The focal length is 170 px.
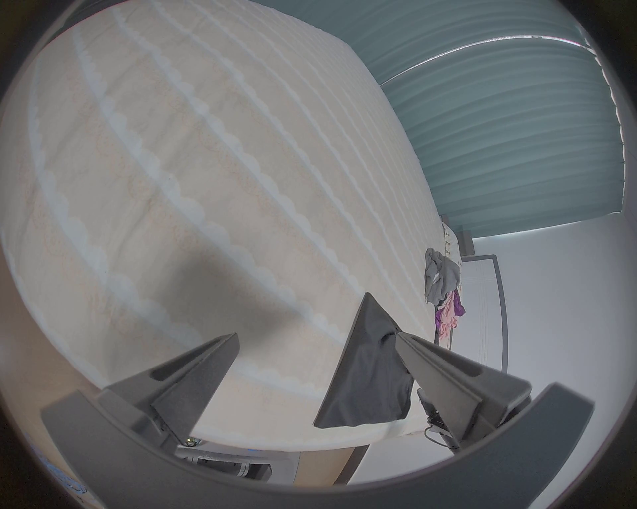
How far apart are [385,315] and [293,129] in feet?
1.081

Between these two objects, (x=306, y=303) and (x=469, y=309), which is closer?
(x=306, y=303)

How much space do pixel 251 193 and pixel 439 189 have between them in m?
1.782

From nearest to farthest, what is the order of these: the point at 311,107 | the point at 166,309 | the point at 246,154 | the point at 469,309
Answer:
the point at 166,309 → the point at 246,154 → the point at 311,107 → the point at 469,309

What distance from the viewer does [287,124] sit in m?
0.194

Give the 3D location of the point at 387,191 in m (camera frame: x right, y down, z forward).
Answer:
(0.174, -0.160, 0.396)

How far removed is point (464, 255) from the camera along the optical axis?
53.18 inches

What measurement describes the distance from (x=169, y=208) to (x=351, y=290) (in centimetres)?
23.0

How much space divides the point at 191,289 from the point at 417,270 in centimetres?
56.4

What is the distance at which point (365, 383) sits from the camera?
22.1cm

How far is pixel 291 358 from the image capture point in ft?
0.526

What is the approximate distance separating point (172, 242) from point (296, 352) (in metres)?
0.154

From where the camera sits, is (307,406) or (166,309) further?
(307,406)

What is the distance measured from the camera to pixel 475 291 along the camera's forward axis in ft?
3.555

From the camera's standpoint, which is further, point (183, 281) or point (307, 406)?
point (307, 406)

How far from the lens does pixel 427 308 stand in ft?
1.863

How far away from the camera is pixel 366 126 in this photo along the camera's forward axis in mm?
388

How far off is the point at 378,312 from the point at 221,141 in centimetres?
31.4

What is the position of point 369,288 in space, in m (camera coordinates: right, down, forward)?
(0.086, 0.055, 0.279)

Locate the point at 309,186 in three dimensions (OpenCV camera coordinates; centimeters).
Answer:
(-1.2, -8.8, 21.0)

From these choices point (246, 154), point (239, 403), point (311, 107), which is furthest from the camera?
point (311, 107)

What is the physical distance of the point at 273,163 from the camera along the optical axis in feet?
0.577

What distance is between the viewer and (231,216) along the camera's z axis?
0.139 metres
